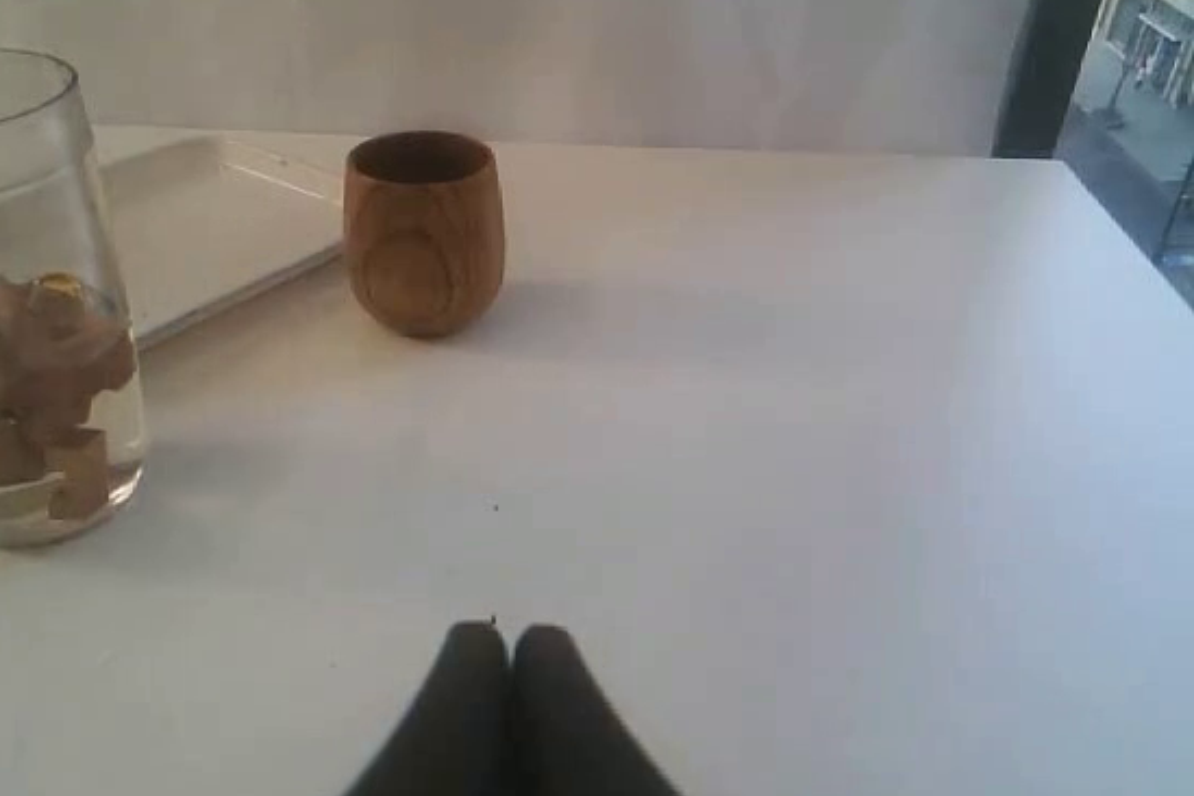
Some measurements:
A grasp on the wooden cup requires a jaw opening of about 7.2 cm.
